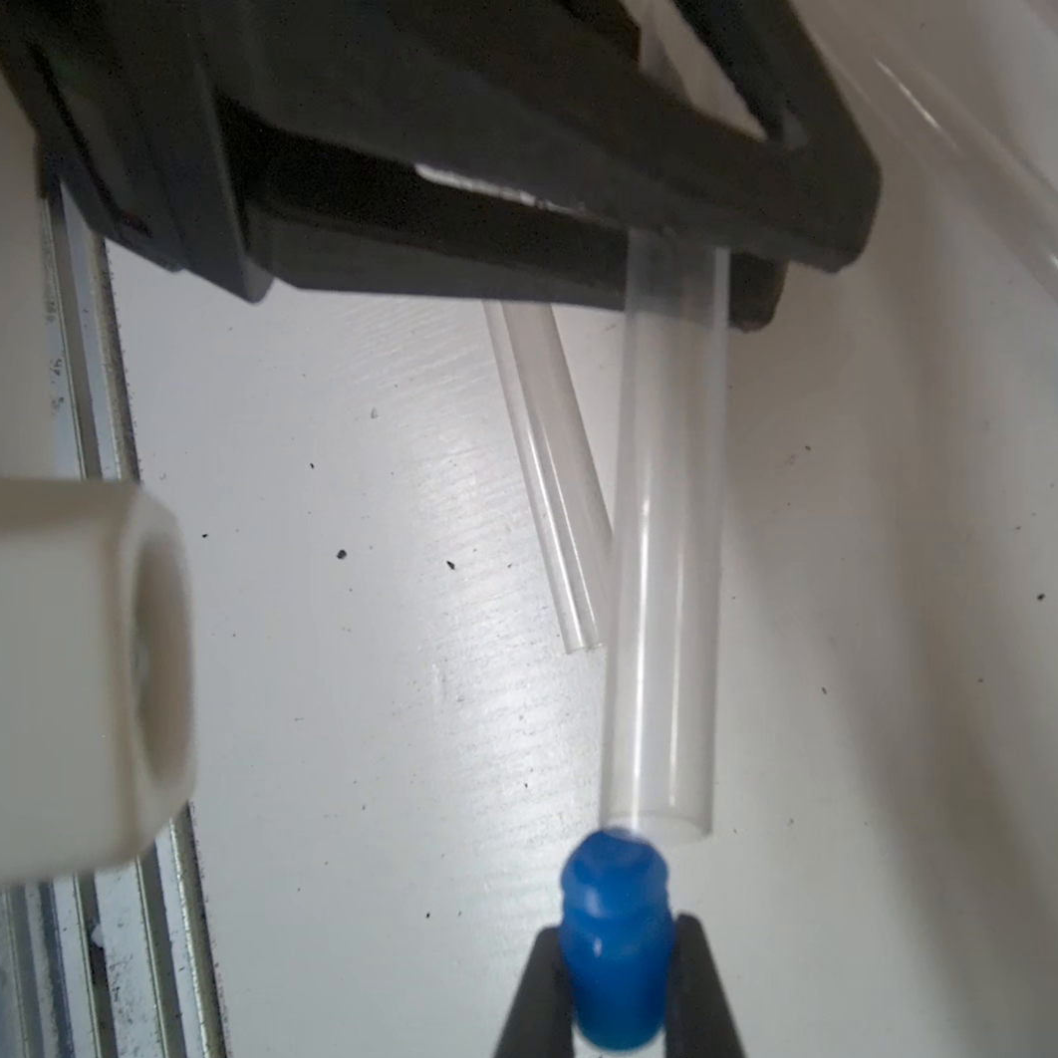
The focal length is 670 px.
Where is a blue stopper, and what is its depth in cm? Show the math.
Position in the image: (614, 931)
Endpoints: (559, 940), (672, 940)
Apparent size = 672 - 559 = 113 px
Physical size ~ 1.4 cm
Depth = focal length * physical size / apparent size = 670 * 1.4 / 113 = 8.3 cm
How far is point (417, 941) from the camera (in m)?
0.201
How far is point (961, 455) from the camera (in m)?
0.169
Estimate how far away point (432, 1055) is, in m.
0.198
